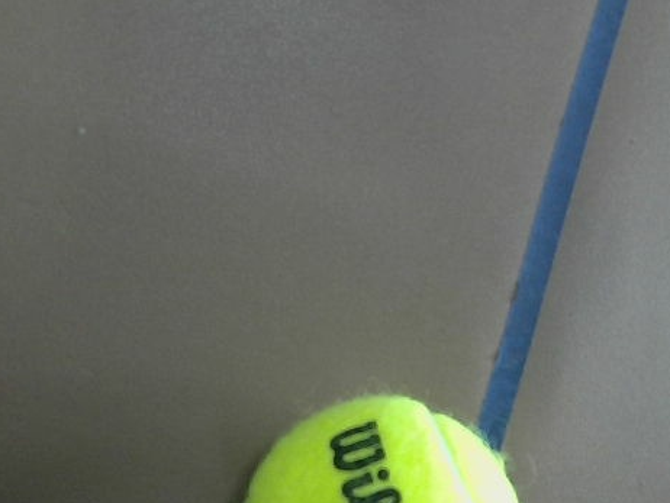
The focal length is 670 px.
Find the real distance, not the image one, between the spot at pixel (x=71, y=441) and the spot at pixel (x=415, y=71).
139 millimeters.

Please determine whether the spot at pixel (x=634, y=239) is closer to the camera than the spot at pixel (x=71, y=441).
No.

Along the viewing direction, how far away is the spot at pixel (x=541, y=218)?
206 millimeters.

Which is further off, the spot at pixel (x=467, y=500) or the spot at pixel (x=415, y=71)?
The spot at pixel (x=415, y=71).

Distance of the spot at pixel (x=50, y=237) from the lens?
178 millimeters.

Less than 280 millimeters between the lens and the spot at pixel (x=257, y=139)?
Yes.

